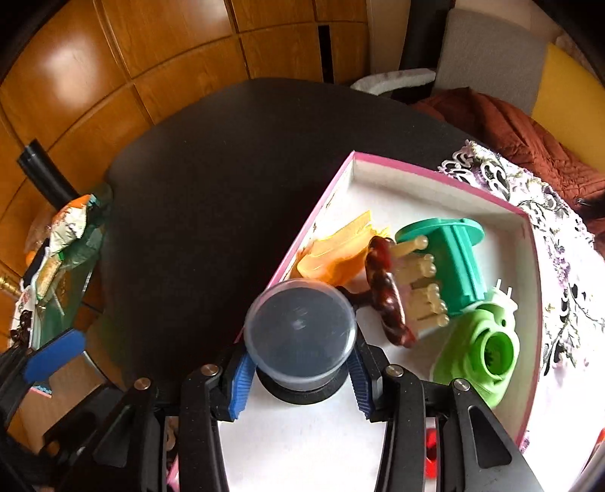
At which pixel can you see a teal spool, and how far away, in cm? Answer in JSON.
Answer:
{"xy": [449, 257], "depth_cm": 12.2}

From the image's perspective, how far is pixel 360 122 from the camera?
283 millimetres

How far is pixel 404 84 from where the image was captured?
47.9 cm

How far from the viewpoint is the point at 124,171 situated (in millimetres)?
351

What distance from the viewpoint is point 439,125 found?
26.8 centimetres

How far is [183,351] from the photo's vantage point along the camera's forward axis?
5.99 inches

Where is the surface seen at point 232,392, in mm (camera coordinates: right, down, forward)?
(-23, 44, 68)

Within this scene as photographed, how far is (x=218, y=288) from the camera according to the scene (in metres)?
0.177

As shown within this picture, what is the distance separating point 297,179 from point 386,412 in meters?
0.218

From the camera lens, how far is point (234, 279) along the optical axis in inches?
7.03

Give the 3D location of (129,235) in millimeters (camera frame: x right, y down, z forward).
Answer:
(-218, -37, 237)

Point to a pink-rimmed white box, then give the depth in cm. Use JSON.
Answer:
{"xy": [413, 184], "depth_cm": 18.6}

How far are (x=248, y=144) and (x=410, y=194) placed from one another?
0.224 m

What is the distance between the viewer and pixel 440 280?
0.124 meters

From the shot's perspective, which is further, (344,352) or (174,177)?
(174,177)

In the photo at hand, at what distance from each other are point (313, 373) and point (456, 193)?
19.4 centimetres

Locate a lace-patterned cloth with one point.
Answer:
(548, 211)

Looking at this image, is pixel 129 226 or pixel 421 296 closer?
pixel 421 296

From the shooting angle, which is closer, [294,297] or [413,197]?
[294,297]

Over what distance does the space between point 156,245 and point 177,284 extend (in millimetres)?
67

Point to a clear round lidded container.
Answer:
(300, 334)
